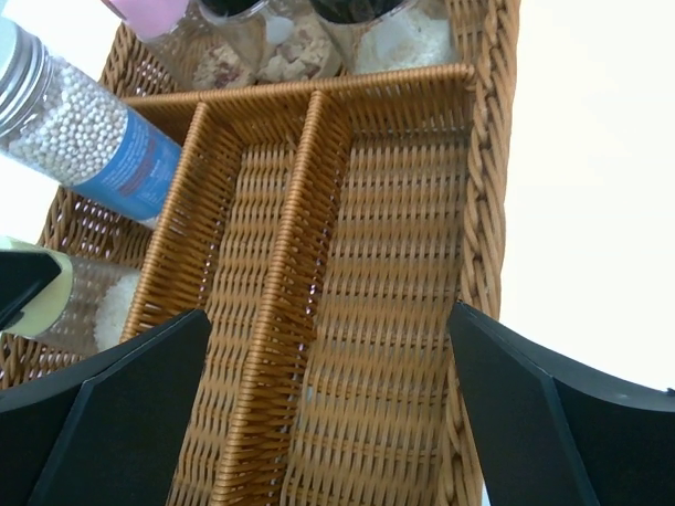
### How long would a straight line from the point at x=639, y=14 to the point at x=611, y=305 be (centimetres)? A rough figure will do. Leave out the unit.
18

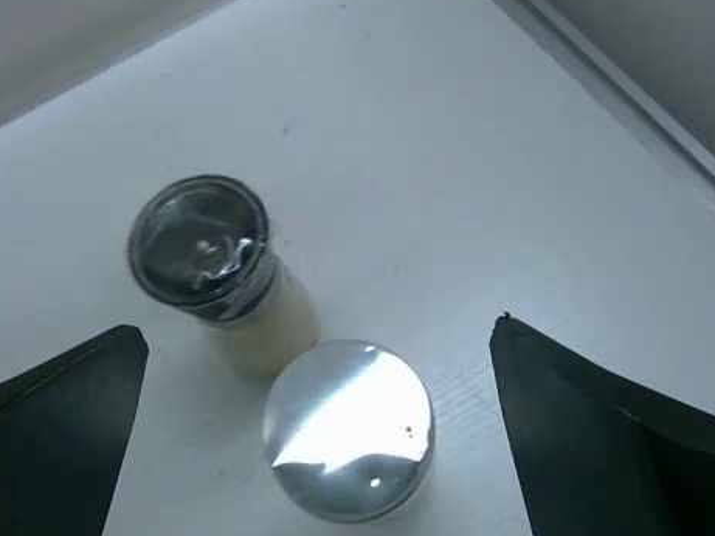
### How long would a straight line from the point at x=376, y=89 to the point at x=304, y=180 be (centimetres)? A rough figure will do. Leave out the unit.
9

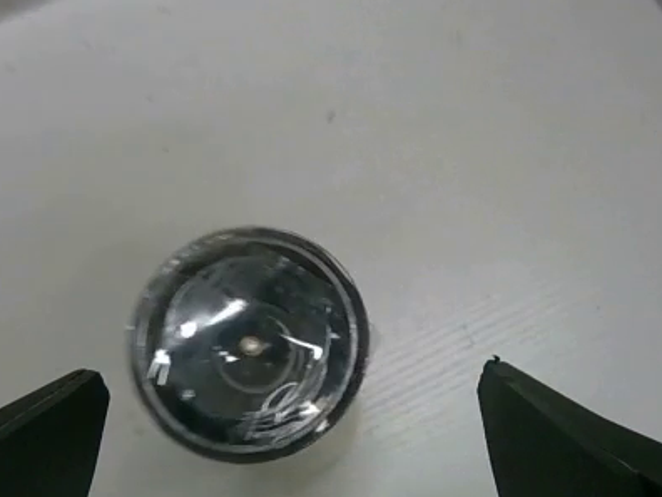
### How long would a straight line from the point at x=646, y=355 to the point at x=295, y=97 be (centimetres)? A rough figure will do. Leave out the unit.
21

